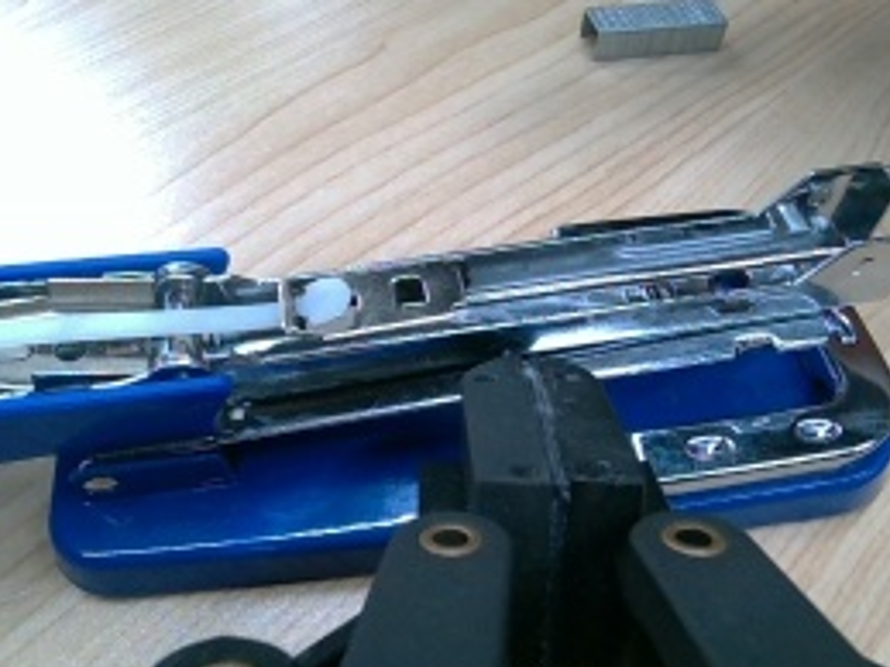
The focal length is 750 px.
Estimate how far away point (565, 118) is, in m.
0.180
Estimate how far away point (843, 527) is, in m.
0.121
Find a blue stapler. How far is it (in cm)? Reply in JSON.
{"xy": [235, 403], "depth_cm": 10.2}
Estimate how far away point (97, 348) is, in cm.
9.7
